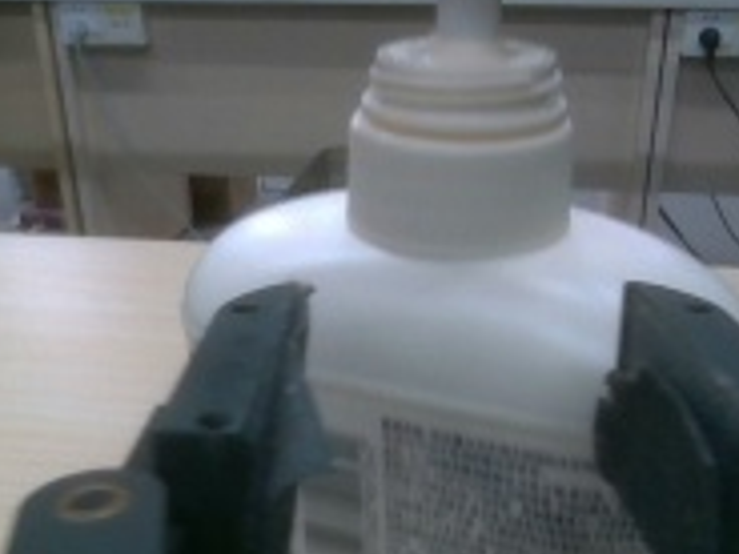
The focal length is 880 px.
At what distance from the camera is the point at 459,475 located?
0.428 feet

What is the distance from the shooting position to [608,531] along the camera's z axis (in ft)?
0.367

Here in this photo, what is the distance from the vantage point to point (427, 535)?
137 millimetres

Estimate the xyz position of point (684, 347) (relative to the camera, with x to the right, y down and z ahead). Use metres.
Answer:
(0.031, 0.007, 0.086)

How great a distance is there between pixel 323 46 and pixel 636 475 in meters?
1.695

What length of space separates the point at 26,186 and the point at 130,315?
228.5 cm

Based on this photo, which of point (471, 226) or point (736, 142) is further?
point (736, 142)

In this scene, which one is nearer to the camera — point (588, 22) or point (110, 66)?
point (588, 22)

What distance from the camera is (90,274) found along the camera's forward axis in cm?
59.1

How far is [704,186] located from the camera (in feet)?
5.596

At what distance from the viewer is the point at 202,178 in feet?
6.617

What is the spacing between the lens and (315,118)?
1784mm

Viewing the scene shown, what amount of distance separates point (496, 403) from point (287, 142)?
1741mm

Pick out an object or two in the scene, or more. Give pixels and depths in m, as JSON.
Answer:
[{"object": "bottle", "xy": [479, 395], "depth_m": 0.125}]

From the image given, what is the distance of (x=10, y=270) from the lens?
0.603m

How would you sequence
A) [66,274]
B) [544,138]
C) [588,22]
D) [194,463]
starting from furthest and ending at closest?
[588,22] > [66,274] > [544,138] > [194,463]

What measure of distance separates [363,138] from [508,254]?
28mm

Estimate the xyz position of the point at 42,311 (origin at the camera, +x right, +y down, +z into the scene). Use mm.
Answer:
(-203, 21, 544)
